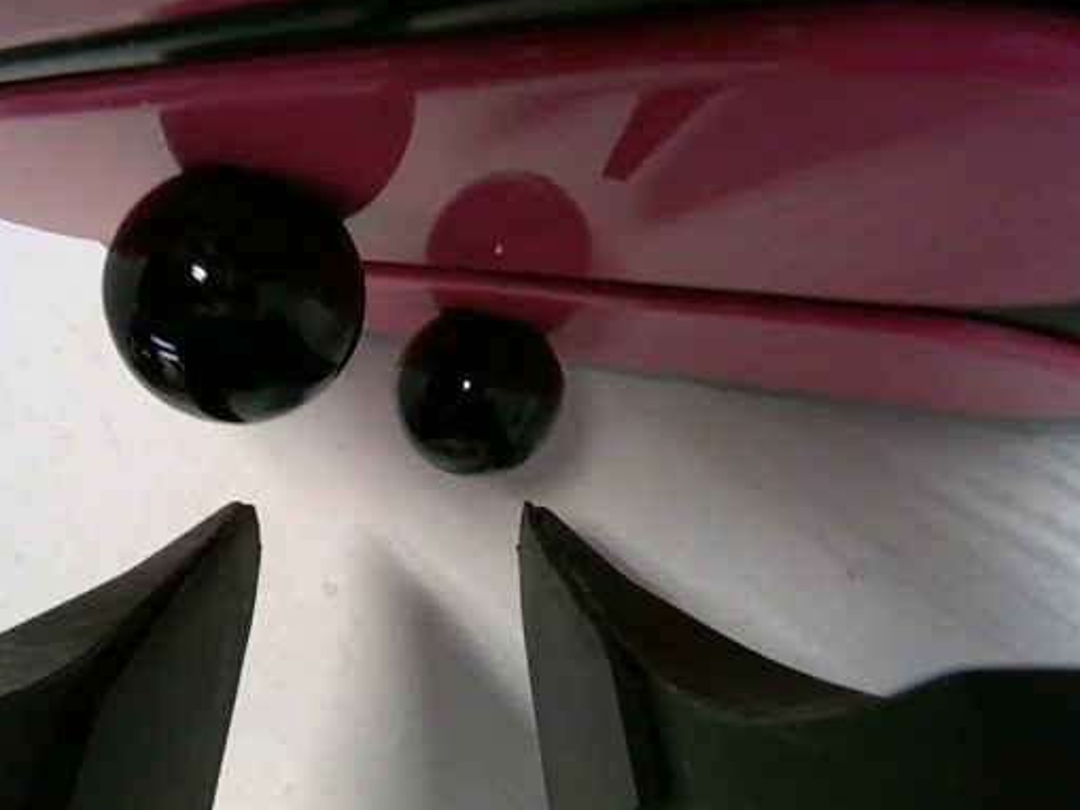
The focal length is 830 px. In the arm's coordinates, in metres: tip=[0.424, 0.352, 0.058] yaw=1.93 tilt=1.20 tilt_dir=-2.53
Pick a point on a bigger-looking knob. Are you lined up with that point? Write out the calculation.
Bigger-looking knob: pixel (234, 295)
Going straight down, the gripper lands at: (490, 546)
Gap right in the image: about 0.023 m (measured in the arm's xy plane; from this camera angle, the point appears left of the landing spot)
Gap up in the image: about 0.016 m
Image right, in the arm's axes = (cos(yaw), sin(yaw)) = (cos(1.93), sin(1.93)) = (-0.352, 0.936)
Image up, in the arm's axes = (-sin(yaw), cos(yaw)) = (-0.936, -0.352)
Move = gap right * image right + gap up * image up = 0.023 * (-0.352, 0.936) + 0.016 * (-0.936, -0.352) = (-0.023, 0.016) m
New position = tip + move = (0.424, 0.352) + (-0.023, 0.016) = (0.401, 0.368) m
Distance to move = sqrt((-0.023)^2 + 0.016^2) = 0.028 m
Lined up (within 0.02 m)? 0.028 >= 0.02, so no
